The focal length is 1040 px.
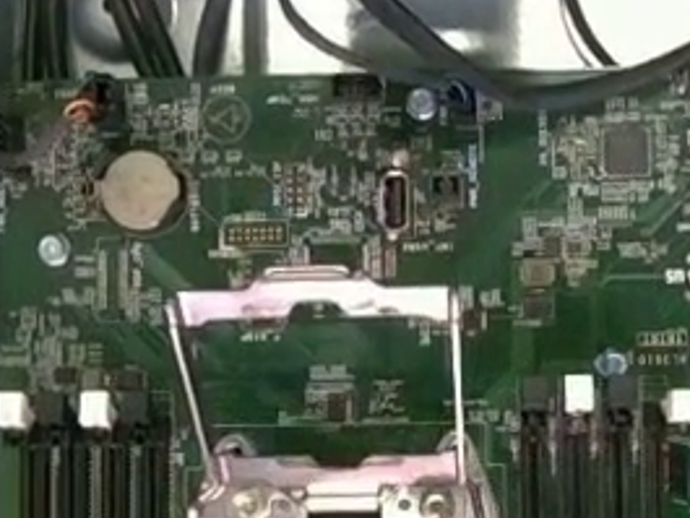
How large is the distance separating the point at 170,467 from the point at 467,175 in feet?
0.34

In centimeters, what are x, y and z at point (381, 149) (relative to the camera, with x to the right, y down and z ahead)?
(1.0, -2.8, 26.5)

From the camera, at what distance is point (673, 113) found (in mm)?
256

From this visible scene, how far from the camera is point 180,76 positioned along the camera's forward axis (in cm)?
27.3

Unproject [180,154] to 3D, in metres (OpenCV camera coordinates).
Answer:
(-0.041, -0.027, 0.271)

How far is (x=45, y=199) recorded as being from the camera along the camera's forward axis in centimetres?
27.4

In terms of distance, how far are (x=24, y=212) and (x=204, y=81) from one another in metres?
0.06

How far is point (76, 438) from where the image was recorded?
0.26 meters

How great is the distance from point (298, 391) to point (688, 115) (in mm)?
121

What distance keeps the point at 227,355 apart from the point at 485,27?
0.11m

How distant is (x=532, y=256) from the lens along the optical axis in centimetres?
25.7

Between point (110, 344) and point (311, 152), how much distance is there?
70 millimetres

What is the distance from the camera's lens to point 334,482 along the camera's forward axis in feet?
0.83

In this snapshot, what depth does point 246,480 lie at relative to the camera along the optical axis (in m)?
0.26

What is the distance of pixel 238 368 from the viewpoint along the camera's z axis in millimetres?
263

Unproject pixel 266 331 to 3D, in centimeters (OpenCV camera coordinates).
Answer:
(-1.9, 1.8, 26.3)

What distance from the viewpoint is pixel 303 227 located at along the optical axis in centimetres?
26.5

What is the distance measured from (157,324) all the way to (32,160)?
54mm
